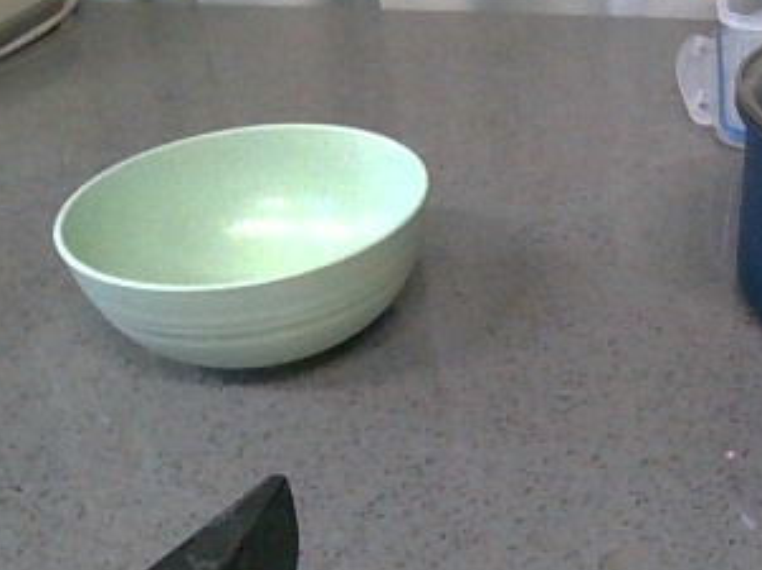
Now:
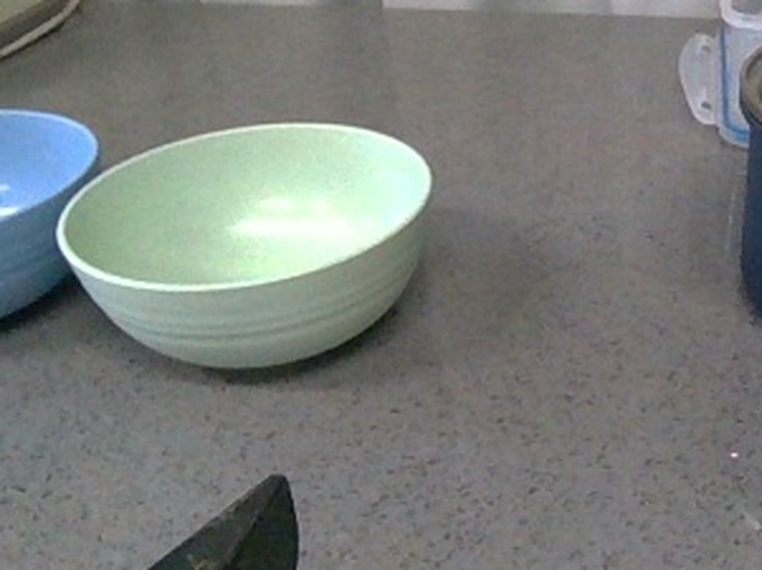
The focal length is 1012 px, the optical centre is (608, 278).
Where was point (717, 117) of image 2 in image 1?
[714, 118]
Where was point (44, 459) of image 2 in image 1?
[41, 460]
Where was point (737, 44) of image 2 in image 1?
[734, 45]
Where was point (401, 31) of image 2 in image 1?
[398, 32]
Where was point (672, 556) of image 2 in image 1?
[667, 555]
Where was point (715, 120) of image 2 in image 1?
[711, 120]
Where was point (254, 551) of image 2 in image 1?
on the gripper
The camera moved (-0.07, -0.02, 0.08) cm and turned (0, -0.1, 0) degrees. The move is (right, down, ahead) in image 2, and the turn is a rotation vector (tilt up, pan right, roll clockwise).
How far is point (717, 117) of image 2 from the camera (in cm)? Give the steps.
Match in image 1: (714, 118)
Lens distortion: small
With the camera's turn undone = (714, 118) rotated by (0, 0.1, 0) degrees = (716, 118)
Parallax in x = 716 - 717 = -1 px, too small to triangulate
Estimated depth: about 59.6 cm
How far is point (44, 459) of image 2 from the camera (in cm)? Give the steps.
Match in image 1: (41, 460)
Lens distortion: small
With the camera's turn undone = (41, 460) rotated by (0, 0.1, 0) degrees = (43, 460)
Parallax in x = 43 - 44 = -1 px, too small to triangulate
Estimated depth: about 34.2 cm
